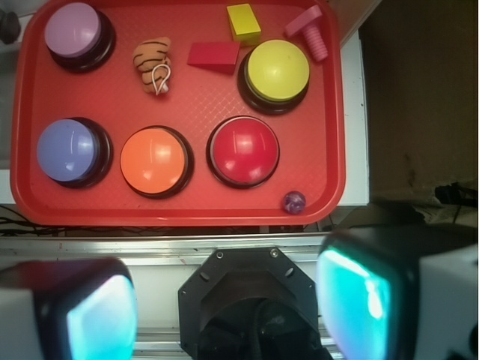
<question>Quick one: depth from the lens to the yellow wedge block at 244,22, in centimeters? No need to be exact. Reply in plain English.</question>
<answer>The yellow wedge block at 244,22 appears at a camera distance of 28 centimeters.</answer>
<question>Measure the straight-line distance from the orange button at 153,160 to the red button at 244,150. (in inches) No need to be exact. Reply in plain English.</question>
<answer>Measured point to point, the orange button at 153,160 and the red button at 244,150 are 4 inches apart.</answer>
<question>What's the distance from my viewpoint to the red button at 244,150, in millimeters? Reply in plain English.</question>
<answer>From where the picture was taken, the red button at 244,150 is about 264 millimeters away.</answer>
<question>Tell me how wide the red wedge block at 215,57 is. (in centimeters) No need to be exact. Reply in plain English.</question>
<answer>The red wedge block at 215,57 is roughly 3 centimeters across.</answer>
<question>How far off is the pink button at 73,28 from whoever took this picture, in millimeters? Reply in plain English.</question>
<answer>The distance from the camera to the pink button at 73,28 is 261 millimeters.</answer>
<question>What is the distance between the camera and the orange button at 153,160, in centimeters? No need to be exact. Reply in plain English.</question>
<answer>From the lens, the orange button at 153,160 is about 26 centimeters away.</answer>
